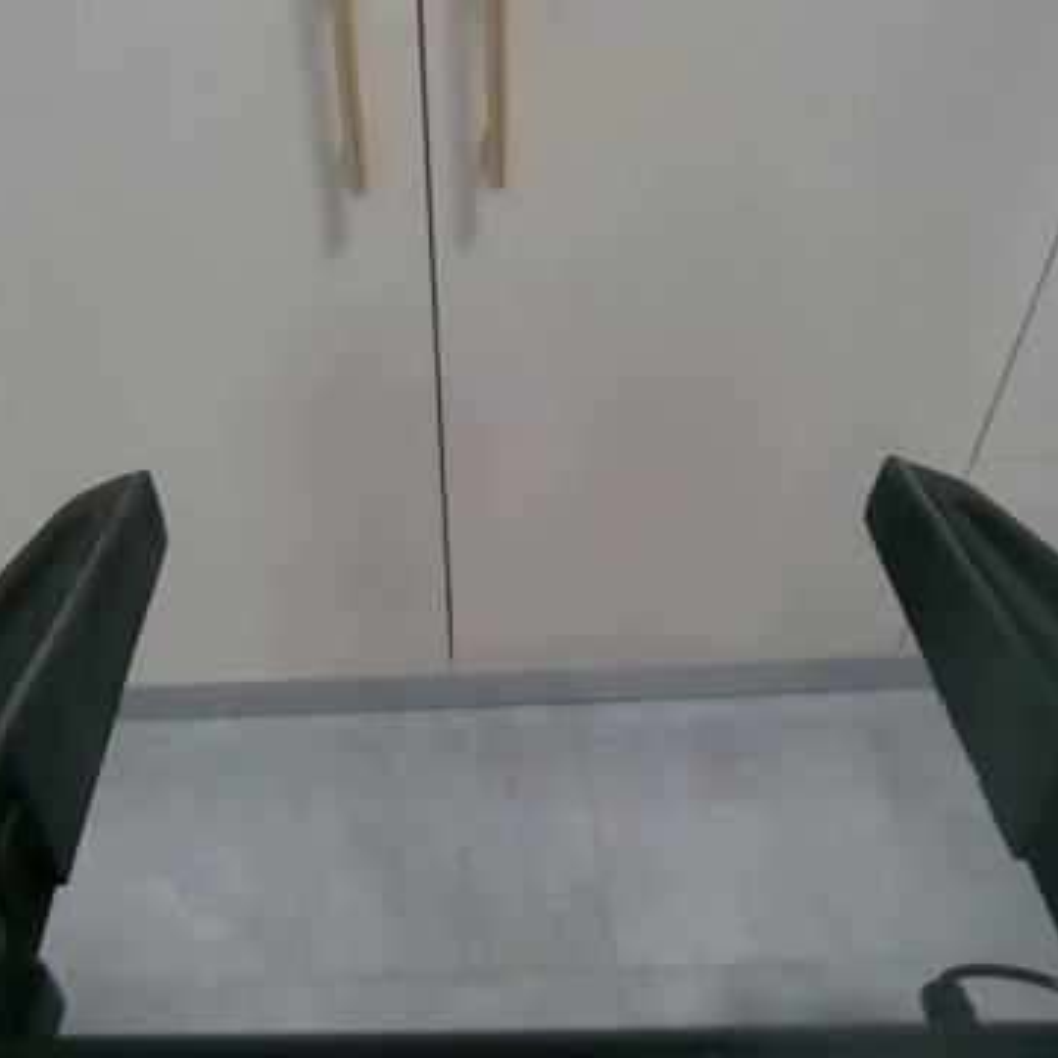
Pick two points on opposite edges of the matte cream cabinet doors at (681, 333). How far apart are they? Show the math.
True size ~ 40.7 cm
Endpoints: (445, 333), (1015, 333)
Size in the image = 1015 - 445 = 570 px
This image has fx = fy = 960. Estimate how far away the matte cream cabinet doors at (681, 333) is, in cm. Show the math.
Distance from the camera = focal length * true size / size in the image = 960 * 40.7 / 570 = 68.5 cm
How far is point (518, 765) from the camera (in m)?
0.952
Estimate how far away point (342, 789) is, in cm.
94.1
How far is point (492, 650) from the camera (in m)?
0.885
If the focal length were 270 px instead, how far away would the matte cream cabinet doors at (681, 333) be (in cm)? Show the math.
Distance from the camera = focal length * true size / size in the image = 270 * 40.7 / 570 = 19.3 cm
